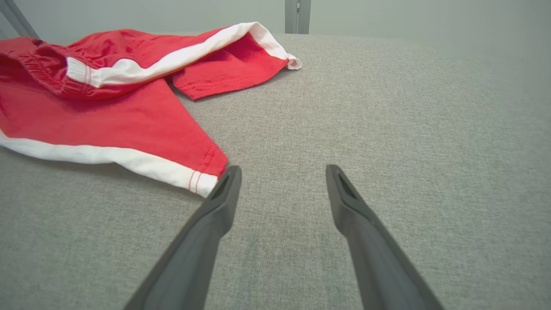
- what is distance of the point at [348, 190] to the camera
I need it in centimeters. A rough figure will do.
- 9cm
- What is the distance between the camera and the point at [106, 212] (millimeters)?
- 160mm
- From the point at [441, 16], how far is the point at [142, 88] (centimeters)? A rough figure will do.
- 78cm
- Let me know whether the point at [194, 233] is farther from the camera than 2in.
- Yes
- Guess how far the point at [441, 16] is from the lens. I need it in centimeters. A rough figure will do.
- 58cm
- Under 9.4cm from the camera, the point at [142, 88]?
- No
